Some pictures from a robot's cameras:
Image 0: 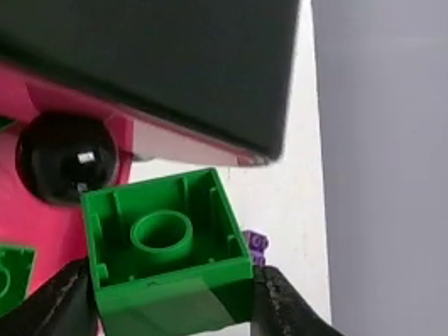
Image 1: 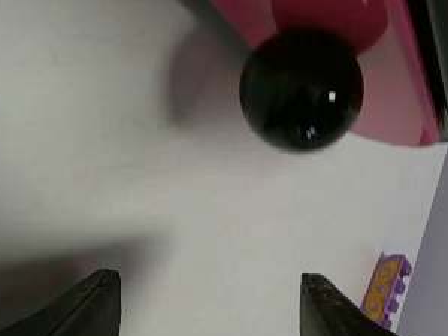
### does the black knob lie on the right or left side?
Right.

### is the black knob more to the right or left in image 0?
Left.

